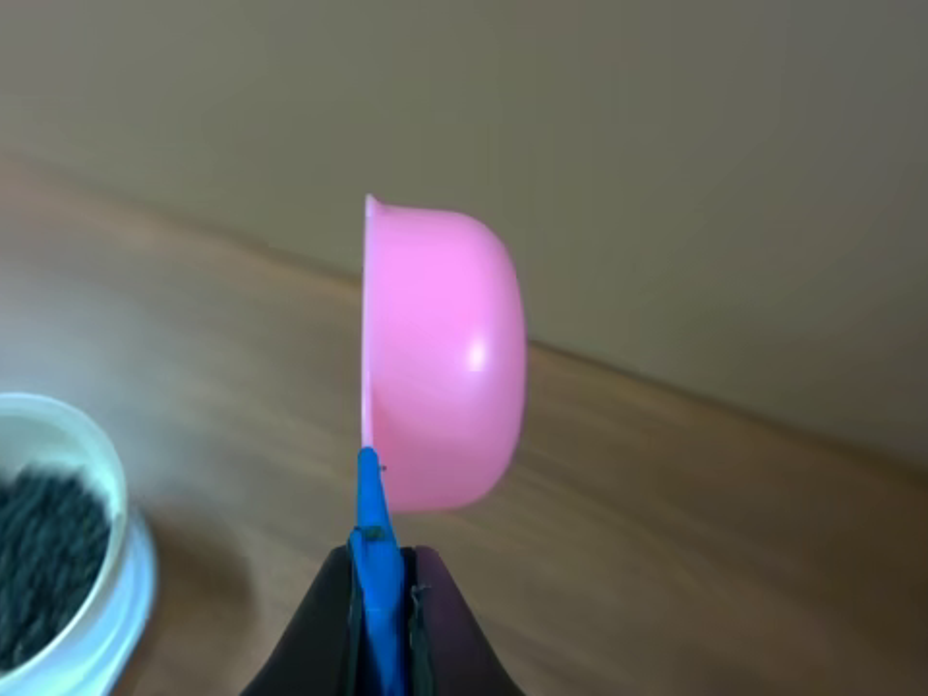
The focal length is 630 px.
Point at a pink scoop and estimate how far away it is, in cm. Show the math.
Pixel: (441, 298)
Endpoints: (443, 211), (443, 507)
Size in pixels = 507 - 211 = 296 px
Real size ≈ 6.6 cm
Depth = focal length × real size / size in pixels = 630 × 6.6 / 296 = 14.0 cm
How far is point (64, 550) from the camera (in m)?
0.379
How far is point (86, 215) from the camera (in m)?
0.592
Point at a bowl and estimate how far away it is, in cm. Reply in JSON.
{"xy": [2, 432], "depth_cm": 39.6}
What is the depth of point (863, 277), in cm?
36.2
